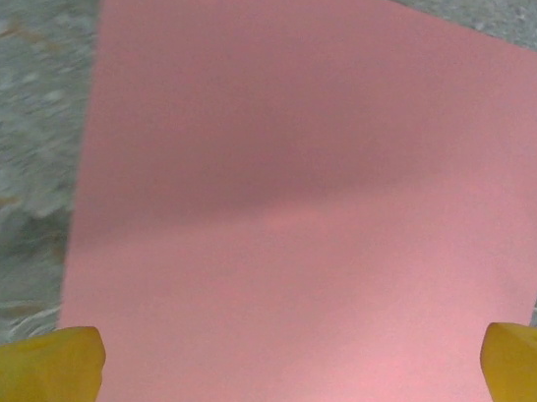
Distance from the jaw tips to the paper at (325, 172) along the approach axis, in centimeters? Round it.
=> around 6 cm
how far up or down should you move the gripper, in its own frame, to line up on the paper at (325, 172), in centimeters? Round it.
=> up: 2 cm
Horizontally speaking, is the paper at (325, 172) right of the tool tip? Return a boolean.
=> true
